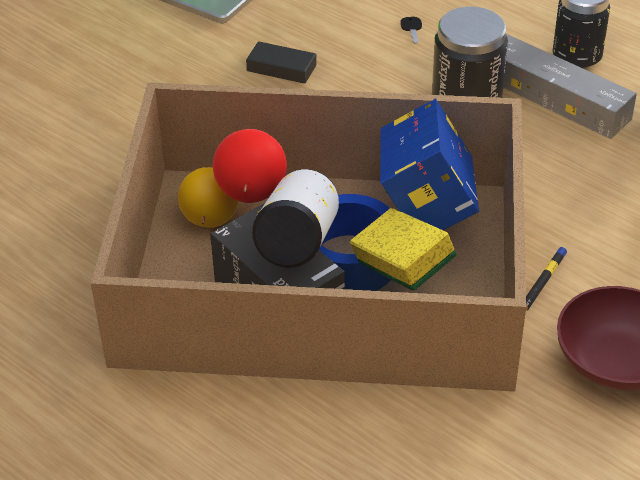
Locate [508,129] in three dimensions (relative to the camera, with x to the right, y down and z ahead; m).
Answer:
(0.201, -0.118, 1.492)

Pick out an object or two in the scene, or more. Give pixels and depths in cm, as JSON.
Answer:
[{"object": "sponge", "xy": [403, 248], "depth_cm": 133.9}, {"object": "jar", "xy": [470, 53], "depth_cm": 156.9}]

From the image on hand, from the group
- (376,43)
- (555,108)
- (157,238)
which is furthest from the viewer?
(376,43)

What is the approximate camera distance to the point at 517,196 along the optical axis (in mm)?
1366

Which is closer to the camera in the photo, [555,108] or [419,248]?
[419,248]

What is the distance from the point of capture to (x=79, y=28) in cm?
177.9

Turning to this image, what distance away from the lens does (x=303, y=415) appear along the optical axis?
1328 millimetres

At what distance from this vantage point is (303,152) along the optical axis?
154.0 centimetres

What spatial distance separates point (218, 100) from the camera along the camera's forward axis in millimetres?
1499

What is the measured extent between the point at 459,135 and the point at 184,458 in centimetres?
46.8

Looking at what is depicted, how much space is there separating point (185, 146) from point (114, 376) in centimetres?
30.4

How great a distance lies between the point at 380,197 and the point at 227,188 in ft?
0.634

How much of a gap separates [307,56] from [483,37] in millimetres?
235

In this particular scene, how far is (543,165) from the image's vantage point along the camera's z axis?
1.578 m

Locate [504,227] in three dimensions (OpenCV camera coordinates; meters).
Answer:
(0.197, -0.013, 1.493)

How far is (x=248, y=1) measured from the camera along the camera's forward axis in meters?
1.806

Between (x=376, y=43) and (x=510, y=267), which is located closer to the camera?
(x=510, y=267)

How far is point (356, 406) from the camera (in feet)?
4.379
